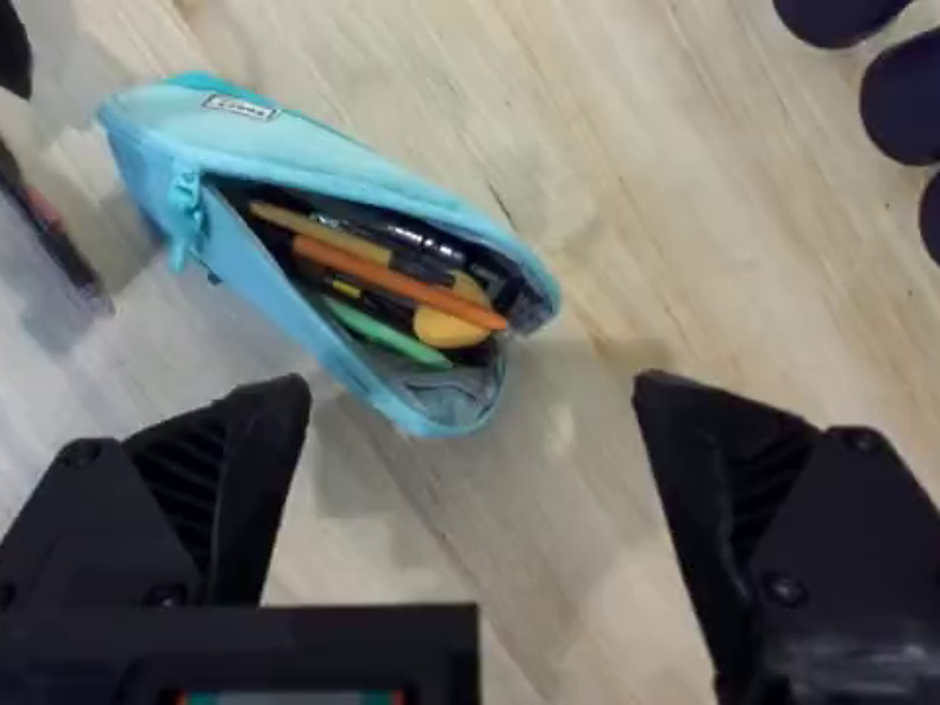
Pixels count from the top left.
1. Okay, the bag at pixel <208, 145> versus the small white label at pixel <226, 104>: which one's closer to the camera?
The bag.
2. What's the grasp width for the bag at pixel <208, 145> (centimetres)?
8.6 centimetres.
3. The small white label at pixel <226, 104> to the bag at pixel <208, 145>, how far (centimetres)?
5.6 centimetres.
